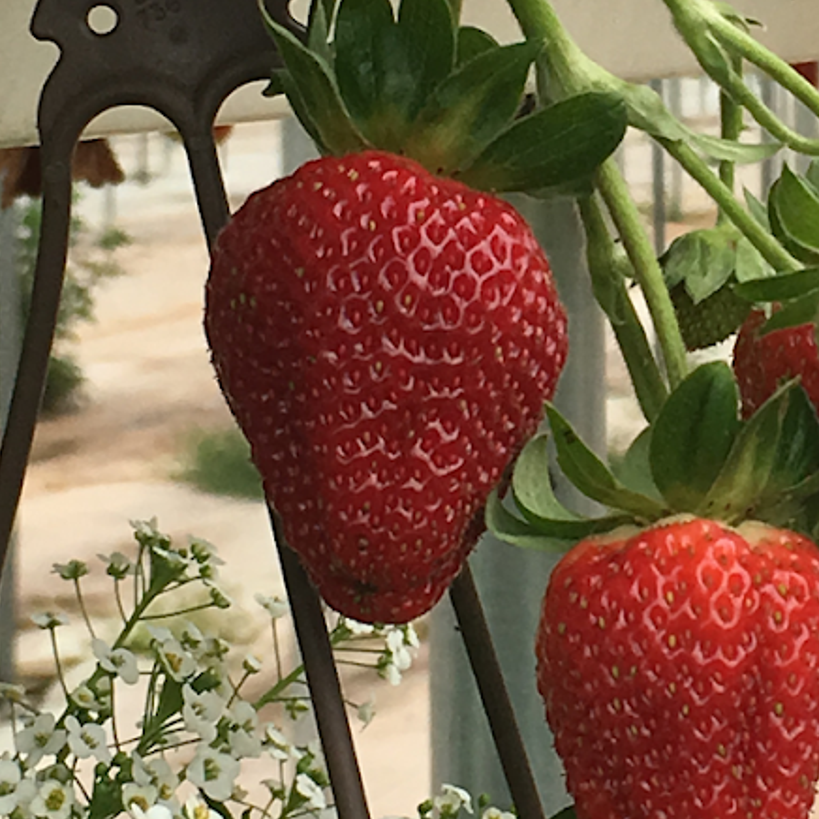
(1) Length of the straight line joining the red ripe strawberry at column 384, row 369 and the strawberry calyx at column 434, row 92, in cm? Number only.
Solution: 3.5
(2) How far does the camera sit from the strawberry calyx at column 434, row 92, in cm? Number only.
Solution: 42.8
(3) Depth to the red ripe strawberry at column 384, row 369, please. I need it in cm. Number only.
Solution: 41.8
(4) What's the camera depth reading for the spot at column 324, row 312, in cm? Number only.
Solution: 41.8
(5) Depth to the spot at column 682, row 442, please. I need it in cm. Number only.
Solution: 43.8
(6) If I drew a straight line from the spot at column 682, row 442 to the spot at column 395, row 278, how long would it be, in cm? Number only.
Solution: 4.4
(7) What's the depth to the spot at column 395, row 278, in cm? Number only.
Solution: 41.7
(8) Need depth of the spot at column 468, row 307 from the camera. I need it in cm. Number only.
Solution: 42.0
